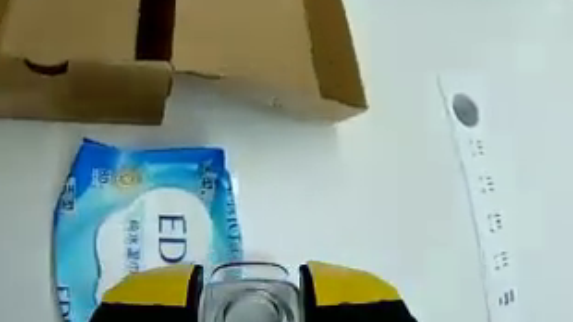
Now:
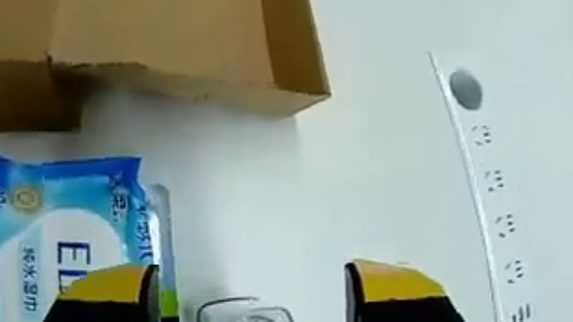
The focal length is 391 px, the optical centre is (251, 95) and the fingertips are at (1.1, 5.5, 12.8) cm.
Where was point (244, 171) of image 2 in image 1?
[295, 167]
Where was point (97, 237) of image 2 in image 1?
[190, 212]
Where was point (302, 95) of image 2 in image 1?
[345, 107]
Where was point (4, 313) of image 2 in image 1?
[107, 277]
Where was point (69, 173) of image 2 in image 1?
[164, 159]
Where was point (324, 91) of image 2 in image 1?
[363, 105]
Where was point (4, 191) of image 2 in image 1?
[109, 173]
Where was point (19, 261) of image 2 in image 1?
[123, 231]
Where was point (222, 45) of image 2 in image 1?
[280, 59]
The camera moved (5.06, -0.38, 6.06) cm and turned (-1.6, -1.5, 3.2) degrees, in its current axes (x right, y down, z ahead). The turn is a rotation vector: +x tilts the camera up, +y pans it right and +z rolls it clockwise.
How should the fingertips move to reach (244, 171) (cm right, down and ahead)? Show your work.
Match in image 1: (295, 167)
Lens distortion: small
Corrected for the turn = (295, 167) rotated by (1.6, 1.5, -3.2) degrees = (309, 153)
Disparity in x = 309 - 244 = 65 px
Pixels from centre = 309 - 251 = 58 px
Depth = (focal length * move right - pixels from centre * move ahead) / disparity = (391 * 5.06 - 58 * 6.06) / 65 = (1978.46 - 351.48) / 65 = 1626.98 / 65 = 25.0 cm
Right of the camera = (x - centre x) * depth / focal length = (244 - 251) * 25.0 / 391 = -0.4 cm
Down from the camera = (y - centre y) * depth / focal length = (171 - 95) * 25.0 / 391 = 4.9 cm
Offset = (right, down, depth) - fingertips = (-0.4, 4.9, 25.0) - (1.1, 5.5, 12.8) = (-1.5, -0.6, 12.2) cm
Between the fingers? no
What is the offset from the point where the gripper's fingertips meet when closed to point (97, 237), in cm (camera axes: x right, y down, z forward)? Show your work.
Match in image 1: (190, 212)
Lens distortion: too large to triangulate
Estimated depth ~ 17.9 cm
Right of the camera ~ -7.9 cm
Down from the camera ~ 7.3 cm
Offset = (right, down, depth) - fingertips = (-7.9, 7.3, 17.9) - (1.1, 5.5, 12.8) = (-9.0, 1.8, 5.1) cm
Between the fingers? no
